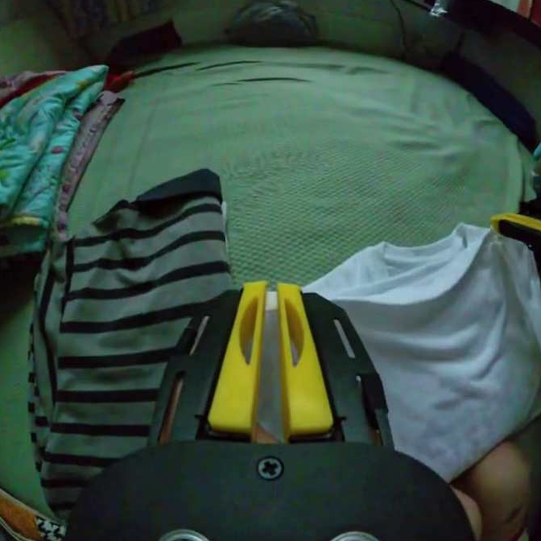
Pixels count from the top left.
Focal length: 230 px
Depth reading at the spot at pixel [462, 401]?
8.3in
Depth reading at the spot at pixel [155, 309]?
8.5in
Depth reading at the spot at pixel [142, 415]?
7.2in
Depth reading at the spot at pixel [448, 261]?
11.4in
